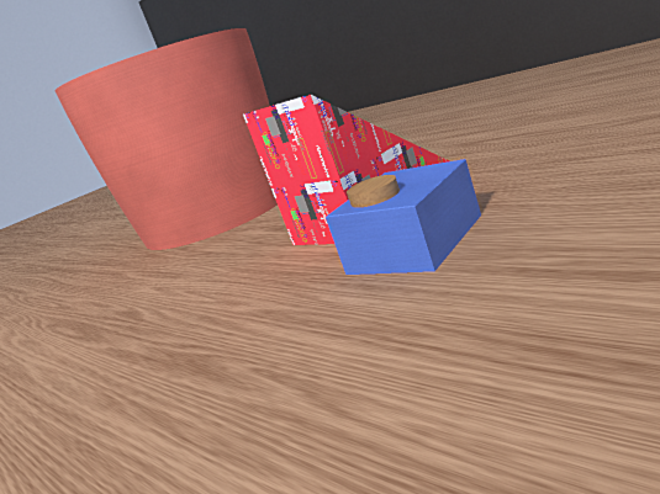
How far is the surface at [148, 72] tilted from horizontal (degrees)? 88
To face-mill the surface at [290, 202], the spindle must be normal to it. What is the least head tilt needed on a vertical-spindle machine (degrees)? 90
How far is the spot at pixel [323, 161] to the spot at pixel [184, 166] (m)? 0.165
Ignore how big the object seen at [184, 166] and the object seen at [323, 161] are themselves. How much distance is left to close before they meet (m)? 0.094
